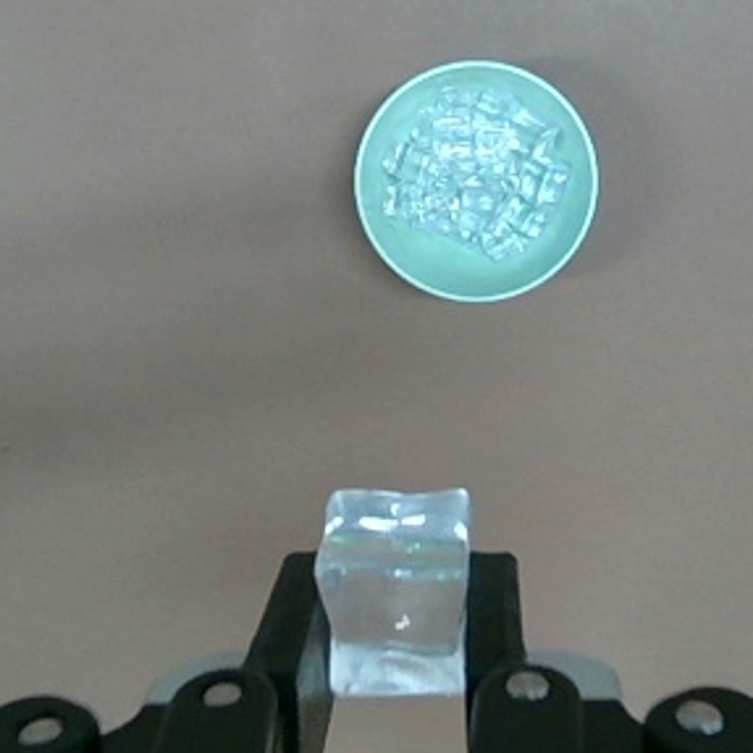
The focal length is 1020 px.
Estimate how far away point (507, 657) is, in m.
0.12
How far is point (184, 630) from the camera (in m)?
0.68
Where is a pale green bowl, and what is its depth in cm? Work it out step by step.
Pixel: (426, 261)
Endpoints: (355, 181), (596, 181)
Size in pixels = 596 - 355 = 241 px
Real size ~ 13.5 cm
Distance = focal length * real size / size in pixels = 1020 * 13.5 / 241 = 57.1 cm
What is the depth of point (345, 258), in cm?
62.3
